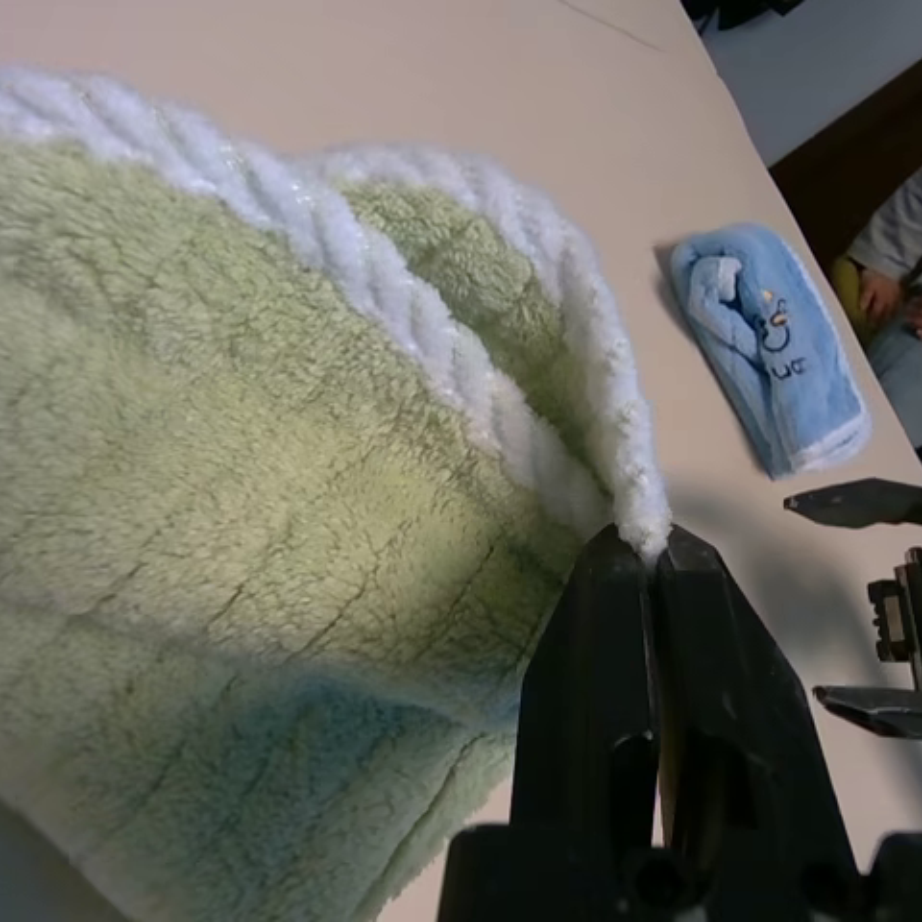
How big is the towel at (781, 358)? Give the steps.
True size ≈ 14.7 cm
Endpoints: (714, 232), (836, 463)
Size in the image = √((836 - 714)² + (463 - 232)²) = 261 px
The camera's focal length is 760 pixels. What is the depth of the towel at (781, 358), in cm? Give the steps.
Depth = focal length × true size / size in the image = 760 × 14.7 / 261 = 42.8 cm
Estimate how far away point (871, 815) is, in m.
0.365
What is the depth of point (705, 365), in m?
0.429
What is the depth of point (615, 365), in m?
0.171
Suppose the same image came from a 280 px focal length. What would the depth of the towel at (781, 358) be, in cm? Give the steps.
Depth = focal length × true size / size in the image = 280 × 14.7 / 261 = 15.8 cm
